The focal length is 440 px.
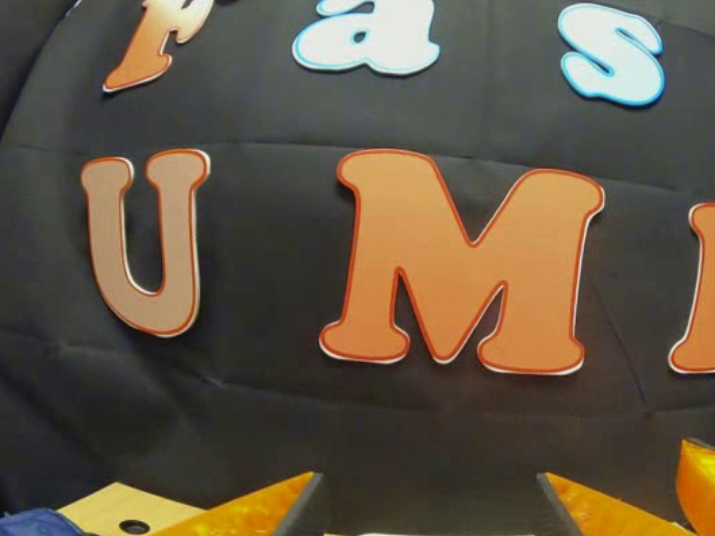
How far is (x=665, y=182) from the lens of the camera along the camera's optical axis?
1.649 feet

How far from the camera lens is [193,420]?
0.650m

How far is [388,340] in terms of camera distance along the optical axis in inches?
22.87

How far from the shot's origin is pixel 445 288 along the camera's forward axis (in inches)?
22.03

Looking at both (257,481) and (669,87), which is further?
(257,481)

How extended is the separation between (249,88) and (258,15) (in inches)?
6.28

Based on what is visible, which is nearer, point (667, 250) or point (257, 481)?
point (667, 250)

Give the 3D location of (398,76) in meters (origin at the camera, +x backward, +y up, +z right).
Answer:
(-0.562, 0.312, 0.048)

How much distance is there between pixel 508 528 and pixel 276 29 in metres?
1.023

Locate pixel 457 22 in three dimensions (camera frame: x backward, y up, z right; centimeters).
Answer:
(-54.4, 42.5, 13.4)

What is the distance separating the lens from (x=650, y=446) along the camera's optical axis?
1.707 feet

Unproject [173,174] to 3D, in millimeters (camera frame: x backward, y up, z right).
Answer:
(-610, 161, -285)

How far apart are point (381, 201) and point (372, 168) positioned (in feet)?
0.178

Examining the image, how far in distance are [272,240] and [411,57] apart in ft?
1.174

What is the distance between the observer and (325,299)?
0.593 meters

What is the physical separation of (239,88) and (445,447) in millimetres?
693

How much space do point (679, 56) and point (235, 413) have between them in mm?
993

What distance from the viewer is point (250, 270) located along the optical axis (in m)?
0.603

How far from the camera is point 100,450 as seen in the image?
68.7cm

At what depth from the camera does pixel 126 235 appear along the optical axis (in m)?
0.632
